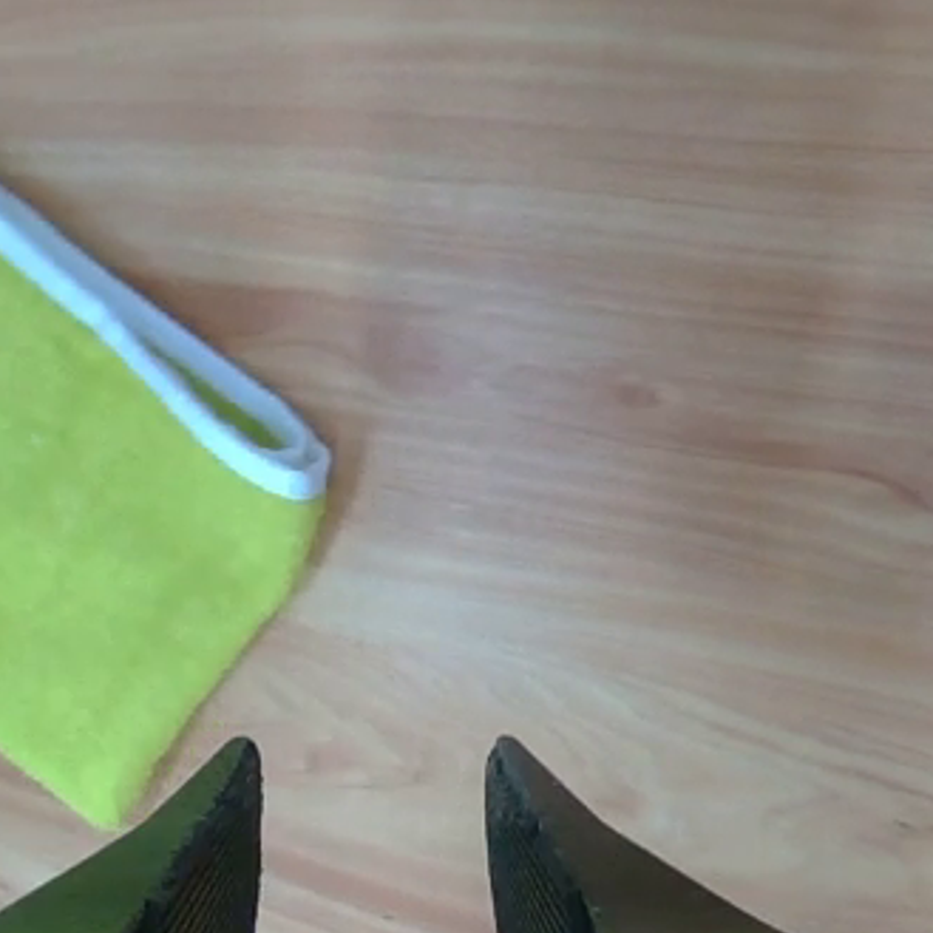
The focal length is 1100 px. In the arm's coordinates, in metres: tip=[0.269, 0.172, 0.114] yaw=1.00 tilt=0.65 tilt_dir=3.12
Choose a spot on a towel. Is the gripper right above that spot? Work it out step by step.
Towel: pixel (1, 466)
Going straight down, the gripper lands at: (548, 582)
Offset right in the picture ≈ -0.131 m
Offset up in the picture ≈ 0.019 m
Picture right, in the arm's axes = (cos(yaw), sin(yaw)) = (cos(1.00), sin(1.00)) = (0.540, 0.841)
Picture up, in the arm's axes = (-sin(yaw), cos(yaw)) = (-0.841, 0.540)
Move = offset right · picture right + offset up · picture up = -0.131 · (0.540, 0.841) + 0.019 · (-0.841, 0.540) = (-0.087, -0.100) m
New position = tip + move = (0.269, 0.172) + (-0.087, -0.100) = (0.182, 0.072) m
Distance to move = √((-0.087)² + (-0.100)²) = 0.133 m
Lined up (within 0.02 m)? 0.133 ≥ 0.02, so no
